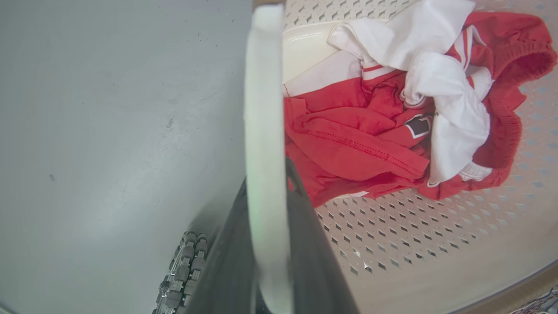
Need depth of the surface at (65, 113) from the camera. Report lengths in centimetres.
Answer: 38.7 cm
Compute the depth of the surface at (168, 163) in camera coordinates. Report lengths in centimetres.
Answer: 44.1 cm
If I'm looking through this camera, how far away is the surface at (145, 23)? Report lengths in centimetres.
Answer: 38.2 cm
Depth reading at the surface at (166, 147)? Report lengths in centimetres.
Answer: 43.3 cm
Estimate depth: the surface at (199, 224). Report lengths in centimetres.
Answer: 47.9 cm
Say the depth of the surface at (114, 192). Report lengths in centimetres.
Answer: 42.6 cm
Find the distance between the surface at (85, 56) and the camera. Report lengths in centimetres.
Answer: 37.4 cm
